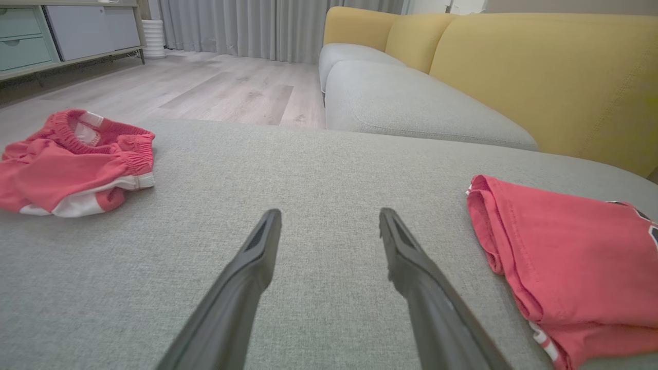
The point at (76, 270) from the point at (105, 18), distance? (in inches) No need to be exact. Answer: Approximately 104 inches.
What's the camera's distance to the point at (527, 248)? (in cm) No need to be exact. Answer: Approximately 21 centimeters.
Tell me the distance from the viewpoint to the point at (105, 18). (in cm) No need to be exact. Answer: Approximately 180 centimeters.
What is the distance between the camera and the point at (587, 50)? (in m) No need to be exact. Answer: Approximately 0.61 meters.
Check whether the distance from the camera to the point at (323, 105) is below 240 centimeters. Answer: Yes.
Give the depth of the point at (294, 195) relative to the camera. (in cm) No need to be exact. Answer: Approximately 26 centimeters.
